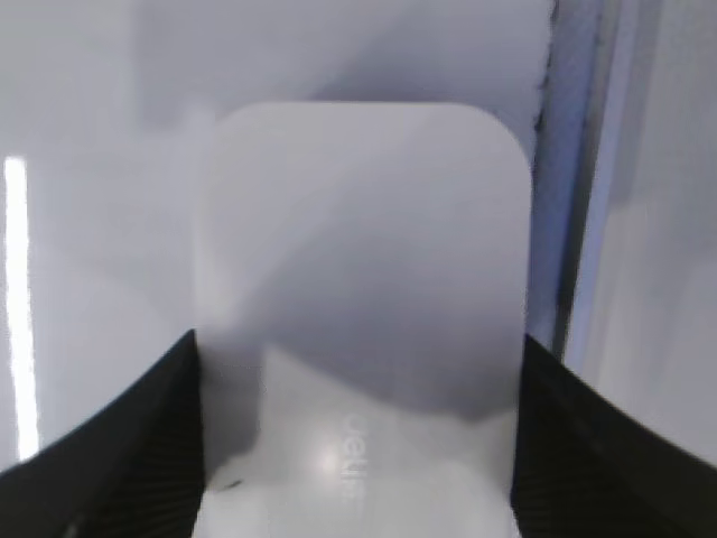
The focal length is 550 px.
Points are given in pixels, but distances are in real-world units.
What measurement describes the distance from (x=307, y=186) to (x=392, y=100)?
0.131 feet

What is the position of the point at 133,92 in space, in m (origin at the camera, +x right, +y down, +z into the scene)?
(-0.053, -0.036, 0.129)

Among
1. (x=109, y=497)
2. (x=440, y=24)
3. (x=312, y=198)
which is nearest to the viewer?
(x=109, y=497)

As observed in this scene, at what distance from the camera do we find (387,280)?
101 millimetres

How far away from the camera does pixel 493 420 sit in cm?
10.3

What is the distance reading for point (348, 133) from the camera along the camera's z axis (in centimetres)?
9.8

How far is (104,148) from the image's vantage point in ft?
0.433

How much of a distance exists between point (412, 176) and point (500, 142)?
0.054 feet

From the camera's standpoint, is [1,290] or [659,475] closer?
[659,475]

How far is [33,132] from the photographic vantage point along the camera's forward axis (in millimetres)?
132

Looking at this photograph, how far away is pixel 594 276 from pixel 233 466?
0.311ft

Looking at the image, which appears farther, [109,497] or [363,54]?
[363,54]

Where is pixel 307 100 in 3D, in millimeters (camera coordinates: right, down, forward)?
(-12, -34, 128)

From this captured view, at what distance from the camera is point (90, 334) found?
0.465 ft

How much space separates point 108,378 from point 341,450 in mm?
74

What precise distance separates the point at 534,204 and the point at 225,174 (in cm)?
7.3

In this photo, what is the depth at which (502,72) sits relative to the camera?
12.5 centimetres

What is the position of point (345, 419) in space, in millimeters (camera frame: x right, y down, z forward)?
(-3, 32, 103)

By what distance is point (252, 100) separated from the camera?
12.8 cm

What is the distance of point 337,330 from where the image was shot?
0.102 metres

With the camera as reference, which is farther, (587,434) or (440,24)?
(440,24)

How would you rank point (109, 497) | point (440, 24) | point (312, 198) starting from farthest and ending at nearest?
point (440, 24) → point (312, 198) → point (109, 497)

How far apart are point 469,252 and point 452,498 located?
47 mm
